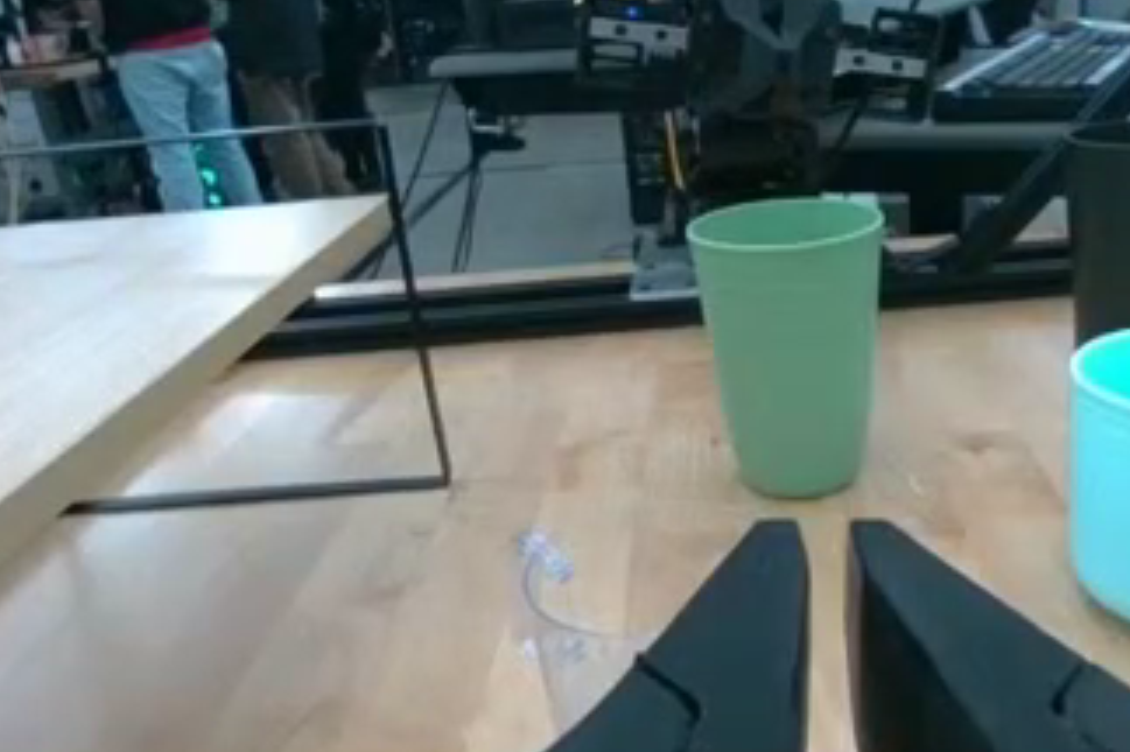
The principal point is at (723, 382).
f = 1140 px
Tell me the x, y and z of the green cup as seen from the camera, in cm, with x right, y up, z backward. (2.4, -0.8, -49.5)
